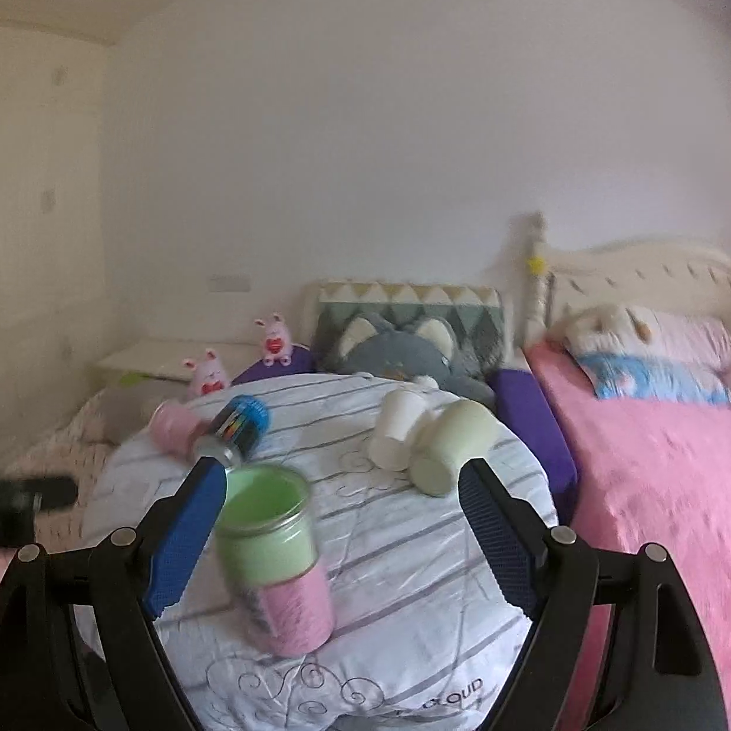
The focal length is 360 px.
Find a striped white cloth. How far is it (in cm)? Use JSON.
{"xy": [427, 639], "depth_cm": 20.4}
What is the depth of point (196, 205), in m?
1.524
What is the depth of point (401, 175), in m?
1.227
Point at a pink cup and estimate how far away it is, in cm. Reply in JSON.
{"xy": [175, 426], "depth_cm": 41.6}
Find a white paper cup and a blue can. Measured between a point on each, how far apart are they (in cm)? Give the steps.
White paper cup: pixel (401, 410), depth: about 42.3 cm
Blue can: pixel (240, 426), depth: about 40.7 cm
Gap across the image: about 18.7 cm
Depth gap = 42.3 - 40.7 = 1.6 cm
Total distance = sqrt(gap across the image^2 + depth gap^2) = sqrt(18.7^2 + 1.6^2) = 18.8 cm
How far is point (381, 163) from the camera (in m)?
1.233
